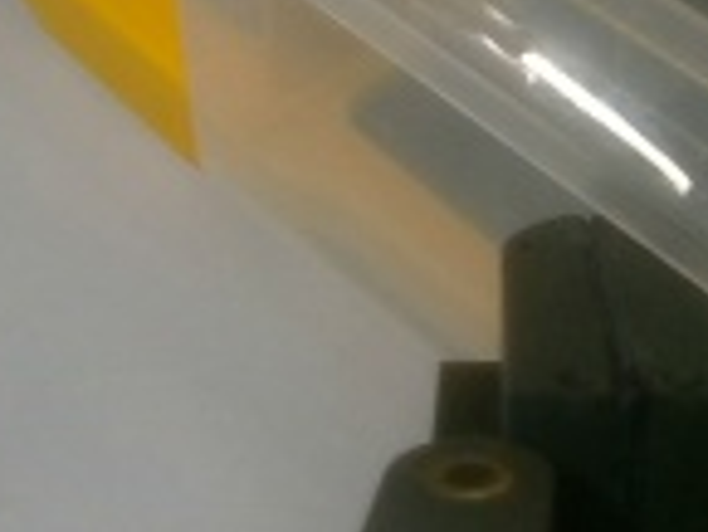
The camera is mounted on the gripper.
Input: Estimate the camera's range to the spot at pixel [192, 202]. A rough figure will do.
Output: about 8 inches
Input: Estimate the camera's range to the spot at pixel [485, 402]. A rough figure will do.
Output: about 3 inches
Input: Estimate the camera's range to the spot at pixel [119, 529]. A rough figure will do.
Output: about 7 inches
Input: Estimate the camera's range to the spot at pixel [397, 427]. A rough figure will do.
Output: about 7 inches
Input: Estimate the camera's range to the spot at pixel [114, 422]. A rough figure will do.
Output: about 7 inches
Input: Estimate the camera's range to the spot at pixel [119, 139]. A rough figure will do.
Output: about 8 inches
